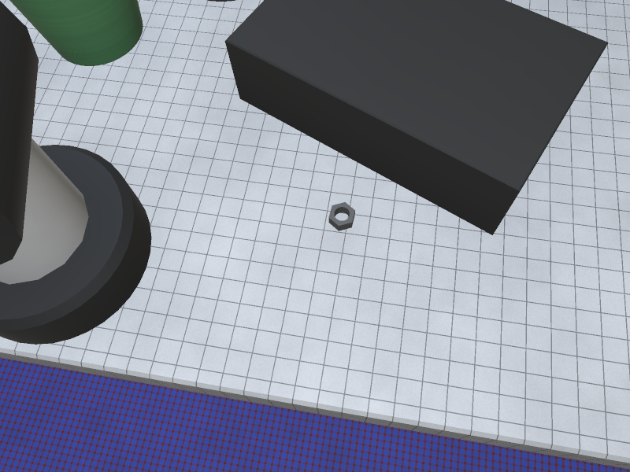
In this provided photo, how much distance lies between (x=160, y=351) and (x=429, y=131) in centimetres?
17.1

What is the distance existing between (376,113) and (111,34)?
0.181 meters

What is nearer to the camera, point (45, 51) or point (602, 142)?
point (602, 142)

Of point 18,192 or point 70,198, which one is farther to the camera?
point 70,198

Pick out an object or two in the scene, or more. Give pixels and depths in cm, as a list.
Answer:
- box (419, 89): 26.5 cm

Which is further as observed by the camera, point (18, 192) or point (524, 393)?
point (524, 393)

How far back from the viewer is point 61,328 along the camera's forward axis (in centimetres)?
25.2

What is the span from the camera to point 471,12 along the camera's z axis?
0.934 feet

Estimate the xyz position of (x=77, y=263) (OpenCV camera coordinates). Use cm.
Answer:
(-11.1, 1.3, 24.9)

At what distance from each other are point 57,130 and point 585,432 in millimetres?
330

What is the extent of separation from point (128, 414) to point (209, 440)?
0.185m

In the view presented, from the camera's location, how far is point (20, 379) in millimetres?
1168

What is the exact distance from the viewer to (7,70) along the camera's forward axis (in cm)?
18.7

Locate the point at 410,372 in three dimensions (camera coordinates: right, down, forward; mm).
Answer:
(46, 66, 256)

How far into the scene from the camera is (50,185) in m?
0.225

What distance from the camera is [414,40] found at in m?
0.278

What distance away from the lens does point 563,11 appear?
34.8cm

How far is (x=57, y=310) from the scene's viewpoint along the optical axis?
0.241 m
